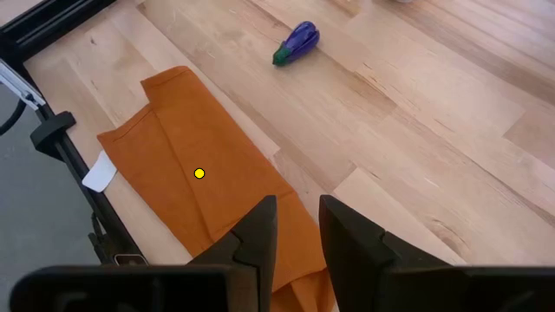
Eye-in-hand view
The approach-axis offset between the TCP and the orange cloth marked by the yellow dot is 21.0cm.
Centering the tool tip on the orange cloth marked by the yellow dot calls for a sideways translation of 10.2cm to the left.
